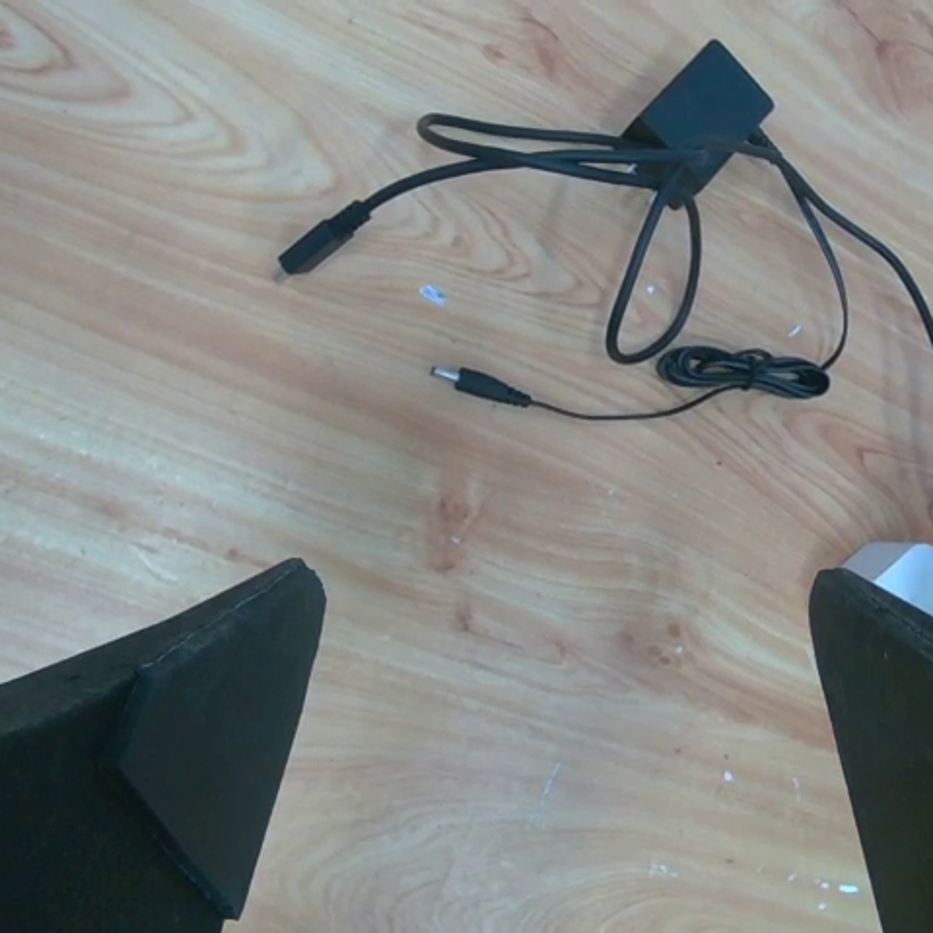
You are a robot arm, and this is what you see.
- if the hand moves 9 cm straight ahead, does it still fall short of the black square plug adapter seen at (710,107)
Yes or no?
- yes
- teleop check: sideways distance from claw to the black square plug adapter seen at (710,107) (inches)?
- It's 1.8 in right.
